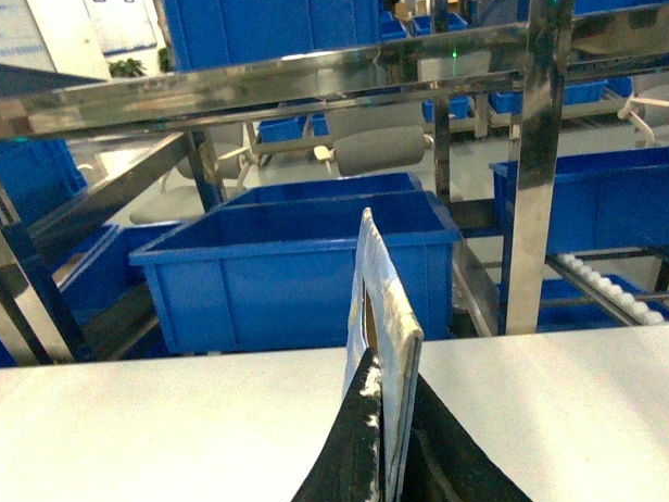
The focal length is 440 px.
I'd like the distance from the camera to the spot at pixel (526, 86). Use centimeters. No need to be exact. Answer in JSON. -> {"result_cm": 41}
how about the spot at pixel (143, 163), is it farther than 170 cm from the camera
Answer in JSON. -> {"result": false}
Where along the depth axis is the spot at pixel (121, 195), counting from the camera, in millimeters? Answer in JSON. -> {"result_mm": 882}
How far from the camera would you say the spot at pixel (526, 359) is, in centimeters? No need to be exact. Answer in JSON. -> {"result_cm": 51}
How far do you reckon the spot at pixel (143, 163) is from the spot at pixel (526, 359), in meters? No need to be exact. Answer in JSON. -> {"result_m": 0.85}
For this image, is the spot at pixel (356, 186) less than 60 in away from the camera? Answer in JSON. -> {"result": true}
